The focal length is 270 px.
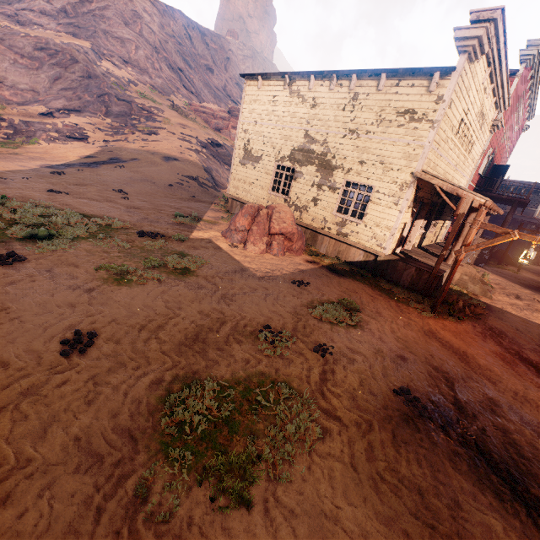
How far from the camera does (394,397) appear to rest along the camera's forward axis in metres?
4.74

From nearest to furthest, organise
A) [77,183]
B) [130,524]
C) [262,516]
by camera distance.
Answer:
1. [130,524]
2. [262,516]
3. [77,183]

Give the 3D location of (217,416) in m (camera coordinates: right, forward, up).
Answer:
(-0.71, 3.64, -1.97)

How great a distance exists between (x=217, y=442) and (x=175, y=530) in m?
0.92

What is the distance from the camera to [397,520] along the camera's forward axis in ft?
9.71

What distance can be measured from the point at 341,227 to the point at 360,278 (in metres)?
2.59

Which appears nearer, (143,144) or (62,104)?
(143,144)

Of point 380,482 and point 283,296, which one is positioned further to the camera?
point 283,296

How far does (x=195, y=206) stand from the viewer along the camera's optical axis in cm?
1585

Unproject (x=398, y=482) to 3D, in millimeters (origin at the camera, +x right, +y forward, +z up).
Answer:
(1602, 3361, -2642)

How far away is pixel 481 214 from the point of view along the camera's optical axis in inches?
295

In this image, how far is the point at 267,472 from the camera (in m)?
3.14

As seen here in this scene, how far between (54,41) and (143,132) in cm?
1683

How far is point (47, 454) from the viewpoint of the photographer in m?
2.76

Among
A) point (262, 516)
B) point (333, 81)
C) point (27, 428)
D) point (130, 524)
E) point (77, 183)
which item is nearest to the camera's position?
point (130, 524)

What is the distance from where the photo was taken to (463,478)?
3.61 m

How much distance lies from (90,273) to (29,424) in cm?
403

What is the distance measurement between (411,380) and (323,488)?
3137 millimetres

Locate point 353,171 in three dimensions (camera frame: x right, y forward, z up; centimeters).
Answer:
(340, 1103, 402)

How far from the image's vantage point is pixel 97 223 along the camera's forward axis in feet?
30.6

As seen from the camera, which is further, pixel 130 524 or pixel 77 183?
pixel 77 183

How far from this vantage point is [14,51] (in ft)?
89.4

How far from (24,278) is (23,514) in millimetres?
4793
